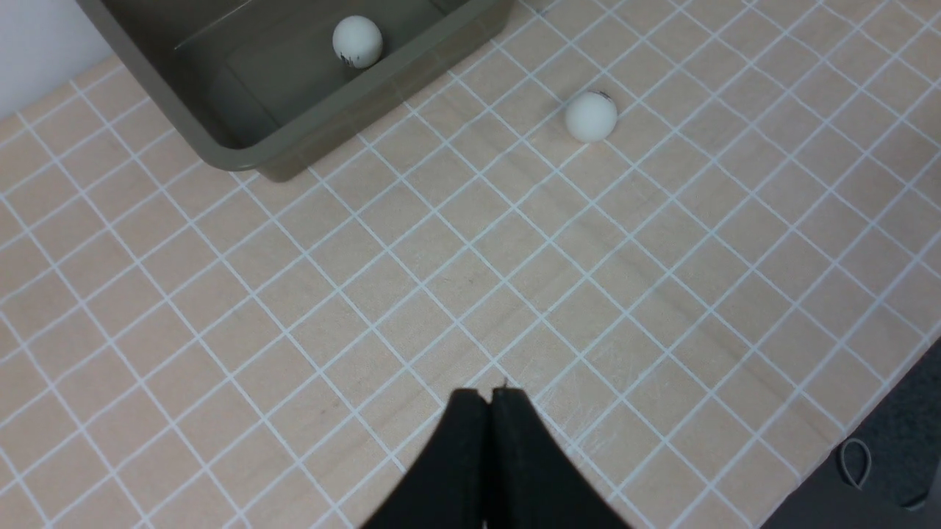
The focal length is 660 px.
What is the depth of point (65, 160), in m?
0.530
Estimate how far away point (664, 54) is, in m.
0.564
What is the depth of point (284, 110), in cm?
54.3
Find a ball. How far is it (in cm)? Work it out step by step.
Location: (592, 111)
Endpoints: (572, 135), (610, 97)
Size in pixels = sqrt((610 - 572)^2 + (135 - 97)^2) = 54 px
True size ≈ 3.9 cm
Depth = focal length * true size / size in pixels = 660 * 3.9 / 54 = 47.7 cm
